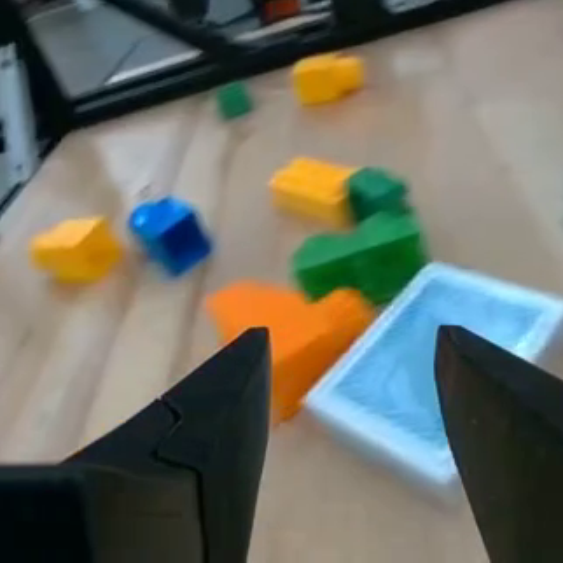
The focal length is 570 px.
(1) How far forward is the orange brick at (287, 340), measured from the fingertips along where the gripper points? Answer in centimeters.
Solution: 10.9
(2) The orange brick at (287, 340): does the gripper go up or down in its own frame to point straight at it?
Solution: down
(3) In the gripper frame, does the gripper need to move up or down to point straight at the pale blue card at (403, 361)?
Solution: down
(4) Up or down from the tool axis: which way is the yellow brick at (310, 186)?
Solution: down
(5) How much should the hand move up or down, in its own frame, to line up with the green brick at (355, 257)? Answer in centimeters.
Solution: down by 4.0
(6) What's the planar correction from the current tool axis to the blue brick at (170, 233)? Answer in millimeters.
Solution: left by 86 and down by 54
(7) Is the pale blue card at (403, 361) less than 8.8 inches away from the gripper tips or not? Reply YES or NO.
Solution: YES
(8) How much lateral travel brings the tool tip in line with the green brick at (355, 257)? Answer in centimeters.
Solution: right by 1.7
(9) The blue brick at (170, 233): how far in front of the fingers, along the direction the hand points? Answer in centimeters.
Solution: 22.5
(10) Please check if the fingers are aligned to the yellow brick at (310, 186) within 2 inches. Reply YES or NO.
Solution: YES
